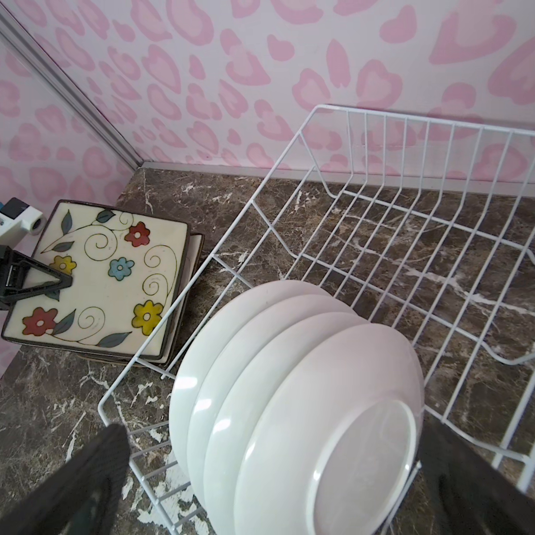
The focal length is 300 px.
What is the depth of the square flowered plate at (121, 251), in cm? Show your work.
Real size ~ 21.2 cm
Opposite edges: (81, 351), (111, 207)
Size in pixels = sqrt((111 - 81)**2 + (351 - 207)**2) = 147 px
Depth = focal length * real size / size in pixels = 300 * 21.2 / 147 = 43.3 cm
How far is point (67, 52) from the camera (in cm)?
56.5
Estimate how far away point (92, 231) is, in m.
0.469
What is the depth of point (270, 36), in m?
0.377
